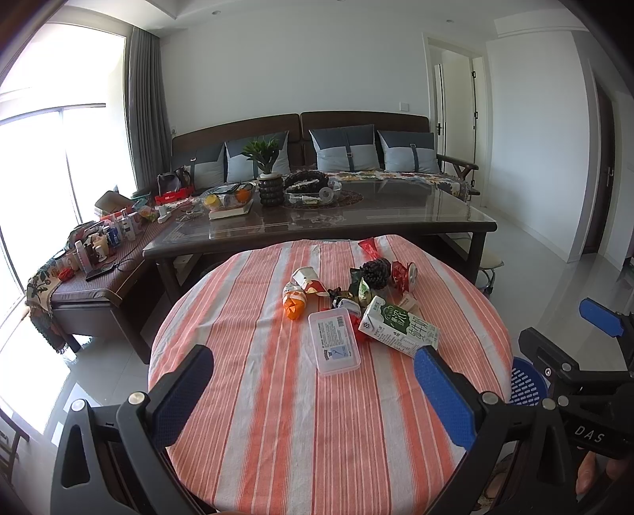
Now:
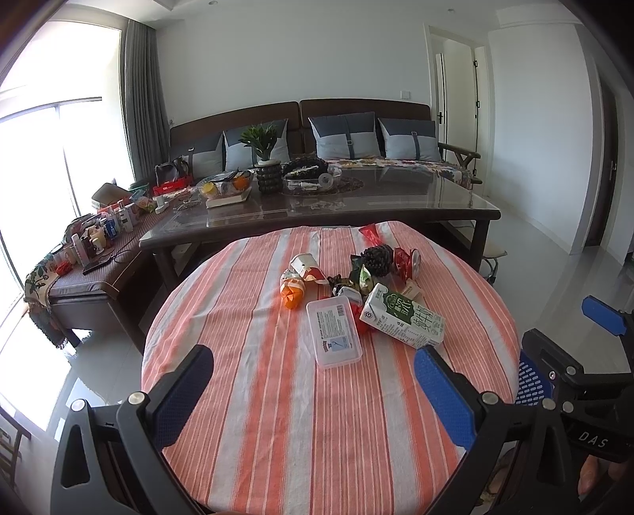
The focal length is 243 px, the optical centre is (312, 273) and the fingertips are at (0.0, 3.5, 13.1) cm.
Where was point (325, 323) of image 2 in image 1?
[325, 332]
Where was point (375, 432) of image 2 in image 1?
[373, 435]
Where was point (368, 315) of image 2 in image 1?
[366, 325]
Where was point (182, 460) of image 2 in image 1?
[189, 462]
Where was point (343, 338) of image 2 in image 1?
[343, 347]
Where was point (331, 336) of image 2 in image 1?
[331, 345]
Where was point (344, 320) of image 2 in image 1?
[343, 330]
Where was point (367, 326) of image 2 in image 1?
[366, 336]
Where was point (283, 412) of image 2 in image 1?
[286, 417]
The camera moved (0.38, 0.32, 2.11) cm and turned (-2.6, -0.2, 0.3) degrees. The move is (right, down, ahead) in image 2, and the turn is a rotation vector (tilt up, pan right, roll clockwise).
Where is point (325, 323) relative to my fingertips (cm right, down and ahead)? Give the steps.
Same point in image 1: (325, 332)
Lens distortion: small
With the camera's turn undone = (325, 332) rotated by (2.6, 0.2, -0.3) degrees = (326, 320)
Disparity in y = 320 - 323 = -3 px, too small to triangulate
Depth ≈ 30.4 cm
Right of the camera = (x - centre x) × depth / focal length = (325 - 312) × 30.4 / 243 = 1.6 cm
Down from the camera = (y - centre y) × depth / focal length = (323 - 273) × 30.4 / 243 = 6.3 cm
Offset = (right, down, depth) - fingertips = (1.6, 6.3, 30.4) - (0.0, 3.5, 13.1) = (1.6, 2.8, 17.3) cm
Is that point where the fingertips would close? no
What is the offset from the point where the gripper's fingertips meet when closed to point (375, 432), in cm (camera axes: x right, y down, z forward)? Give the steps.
Same point in image 1: (373, 435)
Lens distortion: too large to triangulate
Depth ≈ 22.2 cm
Right of the camera ≈ 7.0 cm
Down from the camera ≈ 17.7 cm
Offset = (right, down, depth) - fingertips = (7.0, 17.7, 22.2) - (0.0, 3.5, 13.1) = (7.0, 14.2, 9.1) cm
Is that point where the fingertips would close? no
